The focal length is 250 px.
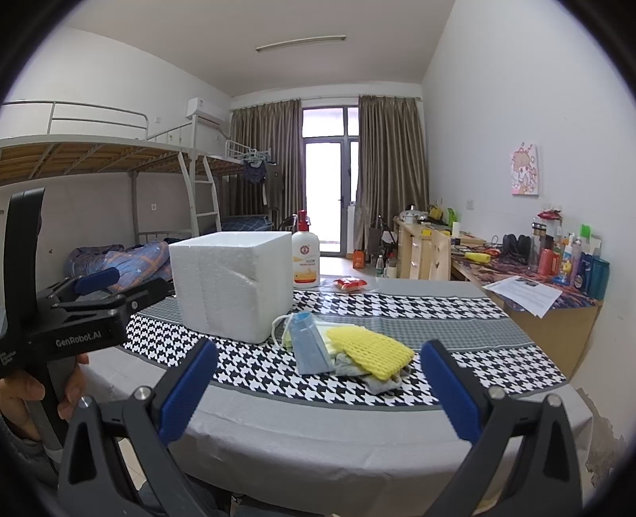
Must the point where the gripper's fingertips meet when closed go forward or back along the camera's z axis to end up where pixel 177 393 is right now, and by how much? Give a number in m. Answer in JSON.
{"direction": "back", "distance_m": 0.062}

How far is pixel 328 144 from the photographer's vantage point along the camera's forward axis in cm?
371.4

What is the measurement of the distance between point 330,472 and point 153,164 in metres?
2.748

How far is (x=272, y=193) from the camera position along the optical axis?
11.857 feet

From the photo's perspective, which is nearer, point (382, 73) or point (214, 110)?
point (382, 73)

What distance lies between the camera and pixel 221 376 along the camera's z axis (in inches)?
11.64

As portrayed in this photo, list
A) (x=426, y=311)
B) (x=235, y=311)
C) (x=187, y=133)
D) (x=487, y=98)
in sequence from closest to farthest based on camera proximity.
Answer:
(x=235, y=311) → (x=426, y=311) → (x=487, y=98) → (x=187, y=133)

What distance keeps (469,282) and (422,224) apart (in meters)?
2.030

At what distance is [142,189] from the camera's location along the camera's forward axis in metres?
2.217

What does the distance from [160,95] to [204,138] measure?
1.151 m

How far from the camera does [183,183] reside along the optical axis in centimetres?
291.6

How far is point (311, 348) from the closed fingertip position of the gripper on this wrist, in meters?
0.183

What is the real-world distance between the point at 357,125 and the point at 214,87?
8.473ft

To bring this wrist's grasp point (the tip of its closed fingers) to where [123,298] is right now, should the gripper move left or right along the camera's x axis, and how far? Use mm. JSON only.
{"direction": "left", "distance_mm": 125}

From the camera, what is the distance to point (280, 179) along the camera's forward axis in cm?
370.8

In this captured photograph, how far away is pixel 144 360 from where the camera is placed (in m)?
0.299

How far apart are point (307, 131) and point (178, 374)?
14.290 feet

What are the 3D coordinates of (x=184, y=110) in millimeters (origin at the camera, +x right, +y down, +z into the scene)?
(-1922, -2309, 2546)

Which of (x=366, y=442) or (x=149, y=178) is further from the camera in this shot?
(x=149, y=178)

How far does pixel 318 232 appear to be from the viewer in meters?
4.132

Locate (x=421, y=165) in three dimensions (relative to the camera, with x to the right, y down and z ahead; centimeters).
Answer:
(159.4, -163.5, 329.6)

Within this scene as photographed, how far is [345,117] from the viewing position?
11.440 ft

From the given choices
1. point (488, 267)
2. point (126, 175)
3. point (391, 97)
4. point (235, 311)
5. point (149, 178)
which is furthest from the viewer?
point (391, 97)

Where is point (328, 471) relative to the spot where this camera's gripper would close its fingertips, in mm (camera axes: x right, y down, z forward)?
(8, 151, 42)

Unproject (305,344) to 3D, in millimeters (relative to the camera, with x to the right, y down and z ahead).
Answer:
(-17, 93, 299)

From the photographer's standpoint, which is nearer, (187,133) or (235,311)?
(235,311)

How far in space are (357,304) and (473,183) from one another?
195.9 cm
